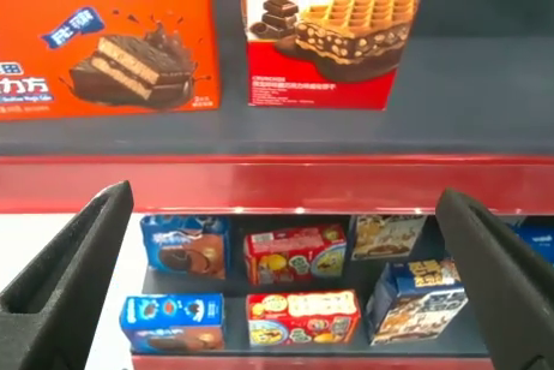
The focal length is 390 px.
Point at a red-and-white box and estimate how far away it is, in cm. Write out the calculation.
Position in the image: (326, 43)
Endpoints: (248, 54), (401, 54)
Apparent span = 401 - 248 = 153 px
Physical span: about 9.4 cm
Distance = focal length * physical span / apparent span = 390 * 9.4 / 153 = 24.0 cm
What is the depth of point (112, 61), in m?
0.24
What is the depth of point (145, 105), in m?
0.26
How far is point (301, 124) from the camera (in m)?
0.26
